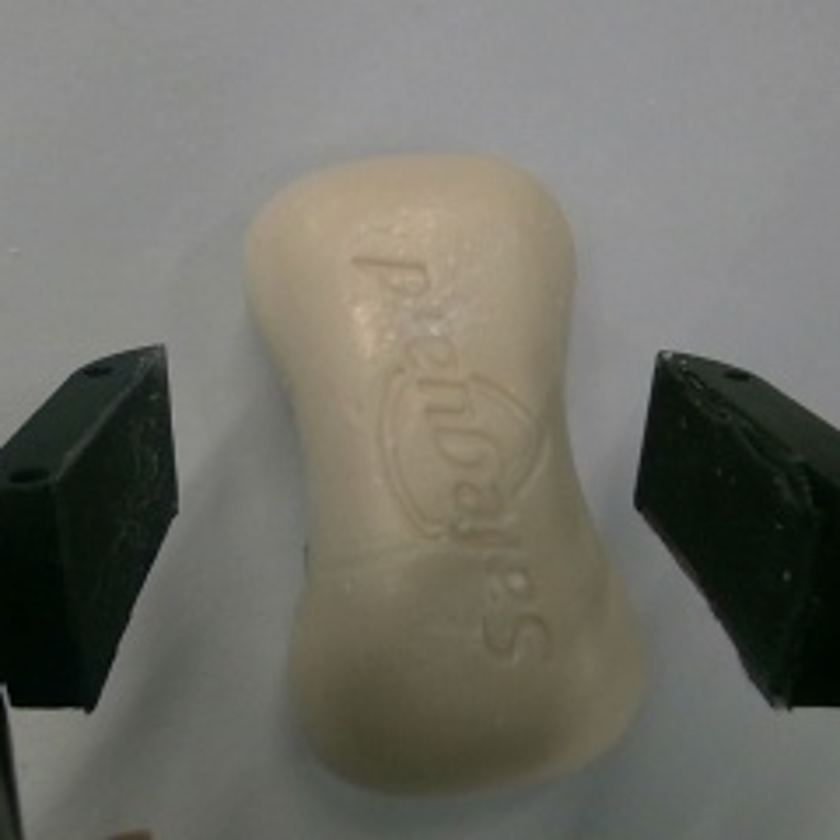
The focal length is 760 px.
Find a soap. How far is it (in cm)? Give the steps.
Position in the image: (467, 666)
Edges: (379, 158), (484, 786)
Apparent size = sqrt((484 - 379)**2 + (786 - 158)**2) = 637 px
Physical size ~ 9.1 cm
Distance = focal length * physical size / apparent size = 760 * 9.1 / 637 = 10.9 cm
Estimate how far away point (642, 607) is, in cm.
13.1
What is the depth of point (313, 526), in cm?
11.0
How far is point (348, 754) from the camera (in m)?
0.105
